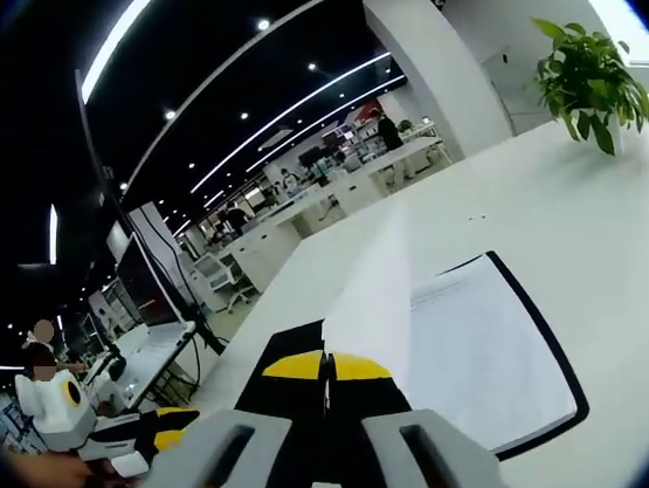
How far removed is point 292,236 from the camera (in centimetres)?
293.7

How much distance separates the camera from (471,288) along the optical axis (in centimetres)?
30.1

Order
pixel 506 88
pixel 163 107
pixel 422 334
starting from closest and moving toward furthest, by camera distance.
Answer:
pixel 422 334 < pixel 506 88 < pixel 163 107

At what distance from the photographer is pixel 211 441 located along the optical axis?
41 mm

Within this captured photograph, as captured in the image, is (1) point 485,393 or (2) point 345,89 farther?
(2) point 345,89

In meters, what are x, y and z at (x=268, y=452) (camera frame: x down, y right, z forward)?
(0.049, -0.013, 0.042)

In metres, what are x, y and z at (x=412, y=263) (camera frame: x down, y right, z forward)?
(0.040, 0.178, 0.479)

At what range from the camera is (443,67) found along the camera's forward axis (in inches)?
74.76

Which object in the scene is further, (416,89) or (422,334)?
(416,89)

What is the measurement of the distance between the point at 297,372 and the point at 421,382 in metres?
0.21

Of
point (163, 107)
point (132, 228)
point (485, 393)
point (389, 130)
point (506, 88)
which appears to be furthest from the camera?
point (389, 130)

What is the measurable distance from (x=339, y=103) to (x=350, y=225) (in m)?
5.46

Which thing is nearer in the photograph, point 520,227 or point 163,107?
point 520,227

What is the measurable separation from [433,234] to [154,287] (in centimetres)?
65.0

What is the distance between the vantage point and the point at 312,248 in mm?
1000

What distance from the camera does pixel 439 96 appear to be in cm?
206.1

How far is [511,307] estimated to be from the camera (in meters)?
0.23

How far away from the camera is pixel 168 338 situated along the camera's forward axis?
1.518 ft

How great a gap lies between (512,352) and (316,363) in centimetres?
22.2

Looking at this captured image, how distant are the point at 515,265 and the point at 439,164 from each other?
436.5 cm

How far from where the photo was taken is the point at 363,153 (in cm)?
449.9

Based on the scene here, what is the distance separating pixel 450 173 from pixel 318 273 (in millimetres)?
642

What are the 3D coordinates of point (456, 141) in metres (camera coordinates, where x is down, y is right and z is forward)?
(-1.117, 1.429, 2.236)
